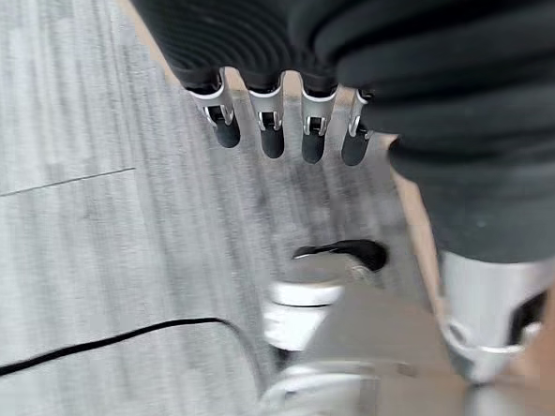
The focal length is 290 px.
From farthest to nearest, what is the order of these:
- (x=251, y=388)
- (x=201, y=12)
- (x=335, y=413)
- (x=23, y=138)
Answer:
(x=23, y=138) > (x=251, y=388) > (x=335, y=413) > (x=201, y=12)

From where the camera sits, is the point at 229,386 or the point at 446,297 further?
the point at 229,386

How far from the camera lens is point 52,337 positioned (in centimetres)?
56.9

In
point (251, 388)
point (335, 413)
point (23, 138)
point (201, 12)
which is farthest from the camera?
point (23, 138)

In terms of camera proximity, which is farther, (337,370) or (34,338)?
(34,338)

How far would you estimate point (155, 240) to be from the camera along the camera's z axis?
59.2 cm

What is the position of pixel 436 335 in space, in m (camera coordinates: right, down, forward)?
(0.093, 0.075, 0.165)

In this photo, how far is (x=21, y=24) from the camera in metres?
0.677

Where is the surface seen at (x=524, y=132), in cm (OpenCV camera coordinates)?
(3.7, -1.1, 4.3)

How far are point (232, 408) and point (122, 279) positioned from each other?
0.324m

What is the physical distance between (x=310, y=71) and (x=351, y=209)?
535 millimetres

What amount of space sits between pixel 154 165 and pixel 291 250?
325mm

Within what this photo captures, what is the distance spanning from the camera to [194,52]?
80 millimetres

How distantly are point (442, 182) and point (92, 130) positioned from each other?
72.0 cm

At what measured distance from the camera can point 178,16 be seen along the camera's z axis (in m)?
0.066

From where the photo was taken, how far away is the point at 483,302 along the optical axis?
0.061 m

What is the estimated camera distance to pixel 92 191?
0.608 meters

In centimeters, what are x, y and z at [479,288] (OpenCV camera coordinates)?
(4.3, 1.7, 6.0)

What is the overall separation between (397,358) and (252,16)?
0.161m

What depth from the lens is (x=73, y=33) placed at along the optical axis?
2.196 ft

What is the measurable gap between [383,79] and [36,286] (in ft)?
2.421

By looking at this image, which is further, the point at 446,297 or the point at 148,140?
the point at 148,140

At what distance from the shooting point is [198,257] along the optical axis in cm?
58.5
